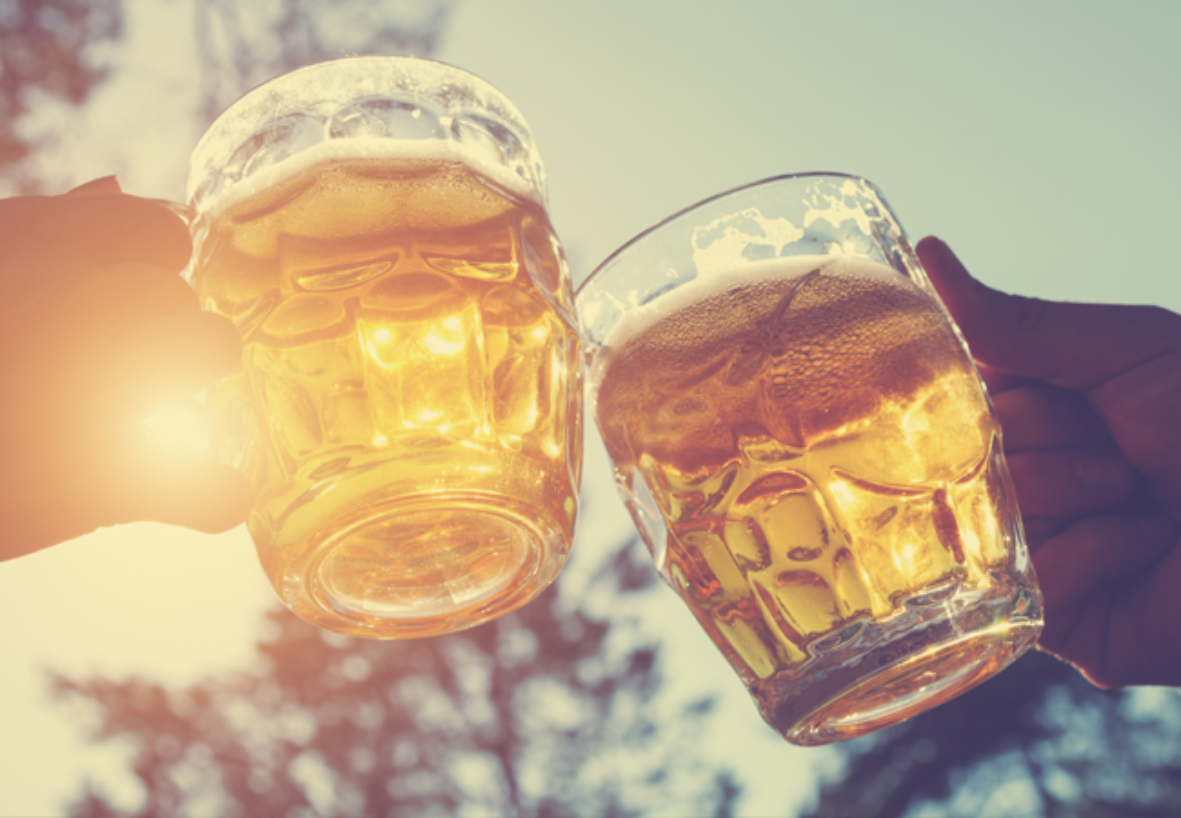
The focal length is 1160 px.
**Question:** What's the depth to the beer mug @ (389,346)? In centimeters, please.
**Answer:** 26.1 cm

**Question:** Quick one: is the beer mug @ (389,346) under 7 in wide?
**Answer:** yep

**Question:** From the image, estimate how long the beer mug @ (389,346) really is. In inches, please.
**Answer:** 5.3 in

